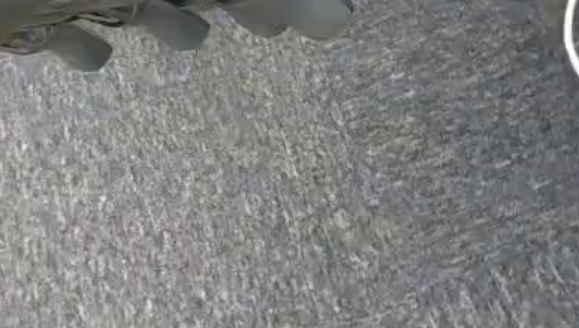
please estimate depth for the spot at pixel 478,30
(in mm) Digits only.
763
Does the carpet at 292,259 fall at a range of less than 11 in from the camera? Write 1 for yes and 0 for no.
0
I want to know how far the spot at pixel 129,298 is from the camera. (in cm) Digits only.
67.5
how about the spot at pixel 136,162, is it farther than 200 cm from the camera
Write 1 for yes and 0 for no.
0
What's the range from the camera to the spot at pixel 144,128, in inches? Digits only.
30.1
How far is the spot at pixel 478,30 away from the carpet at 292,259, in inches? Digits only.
13.0
